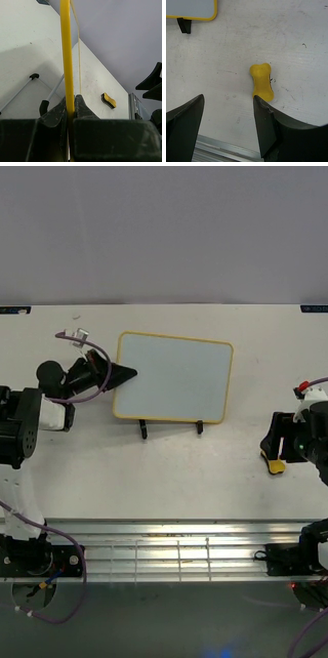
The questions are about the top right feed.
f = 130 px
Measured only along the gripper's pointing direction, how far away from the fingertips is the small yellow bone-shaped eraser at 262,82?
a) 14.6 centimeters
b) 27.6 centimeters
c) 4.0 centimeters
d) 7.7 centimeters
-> d)
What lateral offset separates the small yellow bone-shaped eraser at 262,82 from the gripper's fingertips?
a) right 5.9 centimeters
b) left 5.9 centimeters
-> a)
